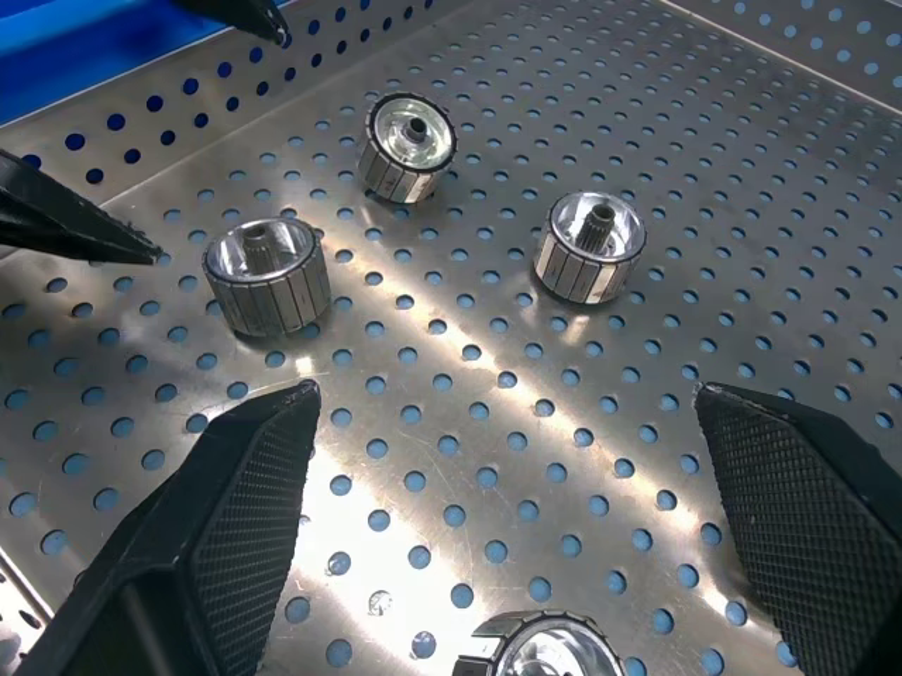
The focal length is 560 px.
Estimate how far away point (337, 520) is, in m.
0.164
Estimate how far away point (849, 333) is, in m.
0.225
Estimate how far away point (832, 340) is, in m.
0.222
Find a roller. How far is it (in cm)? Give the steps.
Location: (548, 655)
Edges: (471, 643), (608, 643)
Size in the image = 608 - 471 = 137 px
Real size ~ 3.5 cm
Distance = focal length * real size / size in the image = 560 * 3.5 / 137 = 14.3 cm
